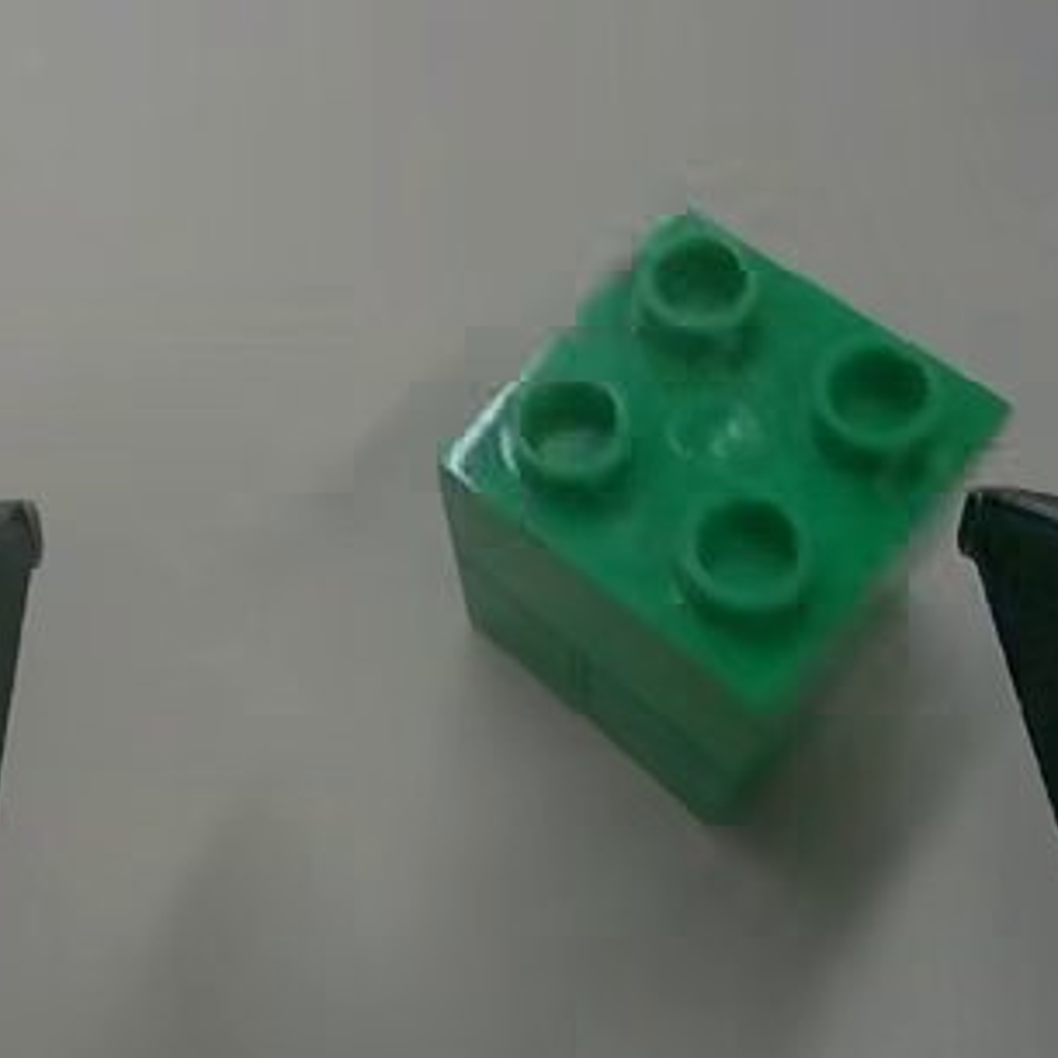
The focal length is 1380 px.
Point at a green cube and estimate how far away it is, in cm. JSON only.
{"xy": [705, 473], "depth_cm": 10.4}
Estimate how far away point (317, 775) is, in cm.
12.9
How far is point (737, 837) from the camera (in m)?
0.12
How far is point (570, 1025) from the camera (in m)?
0.12
